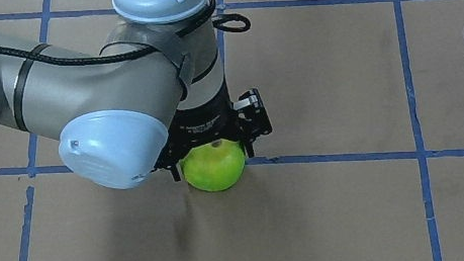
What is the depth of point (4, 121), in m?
0.58
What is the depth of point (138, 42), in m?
0.56
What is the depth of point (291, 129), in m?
0.90
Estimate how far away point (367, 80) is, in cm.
92.0
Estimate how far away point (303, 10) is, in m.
0.97
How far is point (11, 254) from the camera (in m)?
0.85
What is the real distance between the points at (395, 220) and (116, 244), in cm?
33.4
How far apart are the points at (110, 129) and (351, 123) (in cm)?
44.8
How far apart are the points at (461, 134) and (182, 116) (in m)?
0.39
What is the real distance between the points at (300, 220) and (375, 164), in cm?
11.9
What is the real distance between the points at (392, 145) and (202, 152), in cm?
24.5
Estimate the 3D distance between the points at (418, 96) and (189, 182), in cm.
31.5
